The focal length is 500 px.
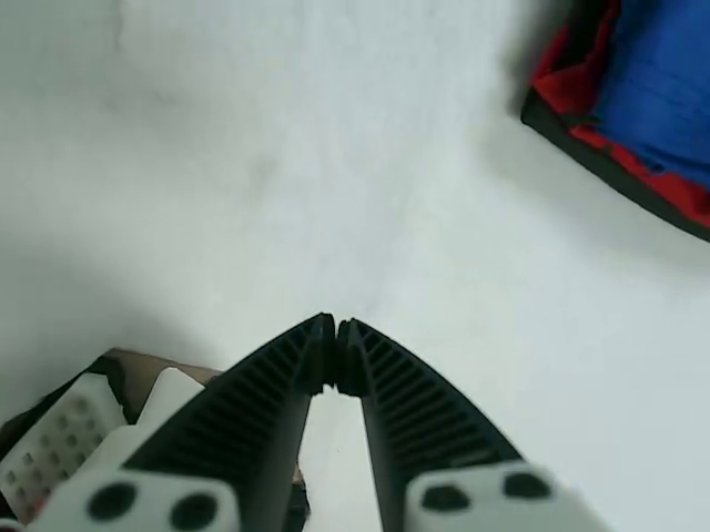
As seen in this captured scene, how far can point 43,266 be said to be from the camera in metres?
0.202

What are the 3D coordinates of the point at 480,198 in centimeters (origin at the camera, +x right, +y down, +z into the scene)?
(5.3, -3.1, 22.9)

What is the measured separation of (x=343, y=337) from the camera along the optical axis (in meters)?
0.132

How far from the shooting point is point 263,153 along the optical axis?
0.680 ft

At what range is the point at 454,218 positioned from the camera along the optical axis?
9.00 inches

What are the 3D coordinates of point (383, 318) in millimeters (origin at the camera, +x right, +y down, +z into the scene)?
(8, 24, 233)

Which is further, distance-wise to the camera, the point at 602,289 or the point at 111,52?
the point at 602,289

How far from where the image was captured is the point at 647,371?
0.877 ft

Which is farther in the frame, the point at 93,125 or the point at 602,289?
the point at 602,289

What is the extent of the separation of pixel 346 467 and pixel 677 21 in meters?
0.228

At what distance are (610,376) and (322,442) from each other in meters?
0.154

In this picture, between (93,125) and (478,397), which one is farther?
(478,397)

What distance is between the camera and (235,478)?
81 mm

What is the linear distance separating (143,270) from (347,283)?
0.283ft

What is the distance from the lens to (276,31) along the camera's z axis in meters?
0.198

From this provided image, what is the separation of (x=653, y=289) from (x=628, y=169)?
8.0 cm

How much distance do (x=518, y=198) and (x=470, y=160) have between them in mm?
30

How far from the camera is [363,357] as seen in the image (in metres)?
0.115

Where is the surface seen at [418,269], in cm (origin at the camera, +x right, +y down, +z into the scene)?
(2.5, 0.2, 23.1)

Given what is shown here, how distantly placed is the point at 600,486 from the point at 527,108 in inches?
8.29

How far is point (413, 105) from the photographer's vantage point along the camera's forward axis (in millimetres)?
214
